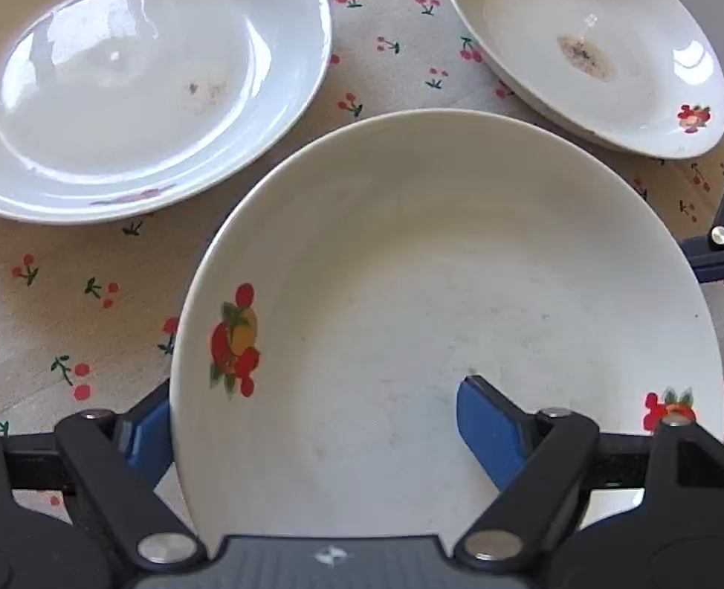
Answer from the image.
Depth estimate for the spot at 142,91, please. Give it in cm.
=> Approx. 21.3 cm.
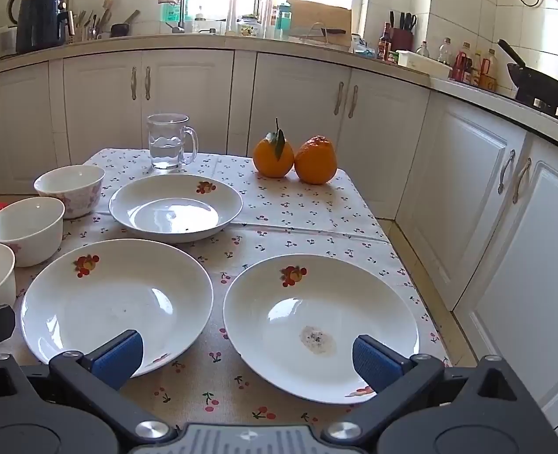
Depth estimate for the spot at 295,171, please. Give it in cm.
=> Approx. 68.1 cm.
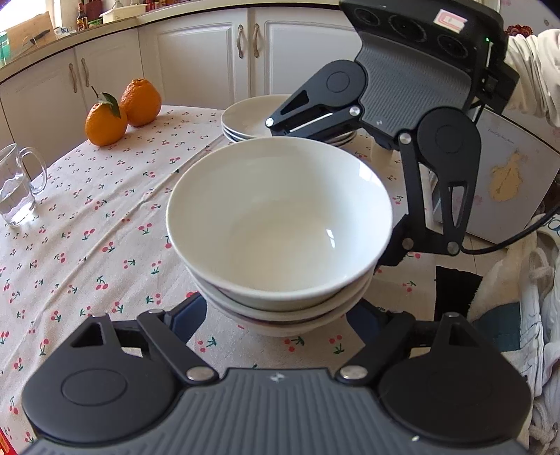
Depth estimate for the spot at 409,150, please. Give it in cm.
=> Approx. 13.5 cm.
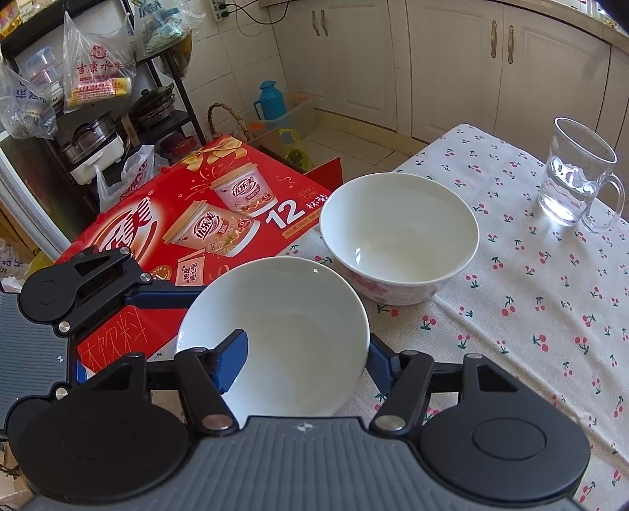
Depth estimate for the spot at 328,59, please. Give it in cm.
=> Approx. 118.2 cm.
